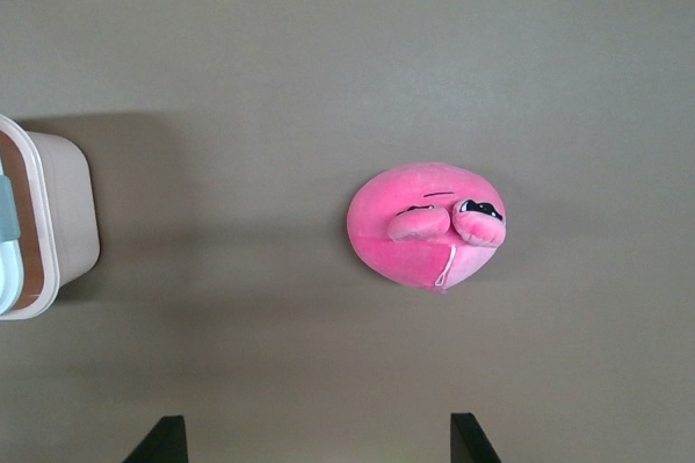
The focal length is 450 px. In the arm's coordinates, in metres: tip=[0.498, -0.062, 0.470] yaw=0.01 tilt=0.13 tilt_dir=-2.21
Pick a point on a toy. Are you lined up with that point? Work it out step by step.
Toy: pixel (427, 225)
Spot straight below the gripper: (360, 240)
Gap right in the image ~ 0.067 m
Gap up in the image ~ 0.031 m
Image right, in the arm's axes = (cos(yaw), sin(yaw)) = (cos(0.01), sin(0.01)) = (1.000, 0.010)
Image up, in the arm's axes = (-sin(yaw), cos(yaw)) = (-0.010, 1.000)
Move = gap right * image right + gap up * image up = 0.067 * (1.000, 0.010) + 0.031 * (-0.010, 1.000) = (0.067, 0.032) m
Goal = tip + move = (0.498, -0.062) + (0.067, 0.032) = (0.565, -0.030) m
Distance to move = sqrt(0.067**2 + 0.032**2) = 0.074 m
Lined up (within 0.02 m)? 0.074 >= 0.02, so no
